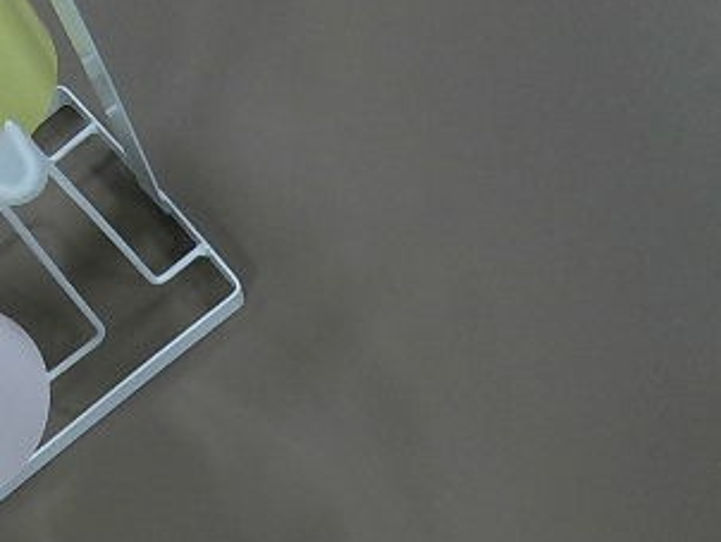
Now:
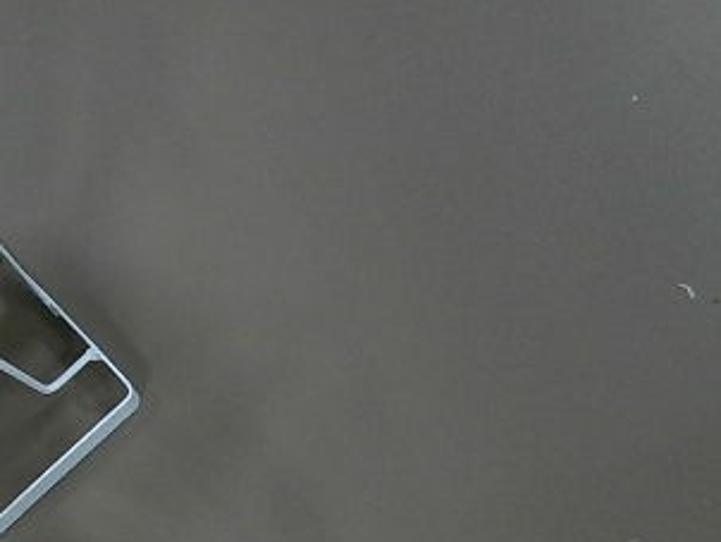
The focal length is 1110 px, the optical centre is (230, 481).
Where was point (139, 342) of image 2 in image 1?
[247, 243]
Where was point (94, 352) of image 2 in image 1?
[203, 247]
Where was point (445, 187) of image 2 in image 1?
[558, 111]
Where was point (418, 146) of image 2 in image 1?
[535, 70]
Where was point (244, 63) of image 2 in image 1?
out of view
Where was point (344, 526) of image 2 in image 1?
[439, 432]
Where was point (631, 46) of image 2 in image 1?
out of view
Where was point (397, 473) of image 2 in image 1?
[494, 385]
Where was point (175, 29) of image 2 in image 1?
out of view
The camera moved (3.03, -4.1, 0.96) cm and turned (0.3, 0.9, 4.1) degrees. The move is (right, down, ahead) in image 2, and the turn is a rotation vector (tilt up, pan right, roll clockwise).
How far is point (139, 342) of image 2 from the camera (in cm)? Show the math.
In image 1: (247, 243)
Lens distortion: small
Without the rotation = (247, 243) rotated by (-0.3, -0.9, -4.1) degrees = (213, 249)
Parallax in y = 249 - 342 = -93 px
Pixels from centre = 249 - 481 = -232 px
Depth = (focal length * move down - pixels from centre * move ahead) / parallax = (1110 * (-4.1) - (-232) * 0.96) / (-93) = (-4551 - (-222.72)) / (-93) = -4328.28 / (-93) = 46.5 cm
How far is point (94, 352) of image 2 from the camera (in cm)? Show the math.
In image 1: (203, 247)
Lens distortion: small
Without the rotation = (203, 247) rotated by (-0.3, -0.9, -4.1) degrees = (169, 256)
Parallax in y = 256 - 352 = -96 px
Pixels from centre = 256 - 481 = -225 px
Depth = (focal length * move down - pixels from centre * move ahead) / parallax = (1110 * (-4.1) - (-225) * 0.96) / (-96) = (-4551 - (-216)) / (-96) = -4335 / (-96) = 45.2 cm
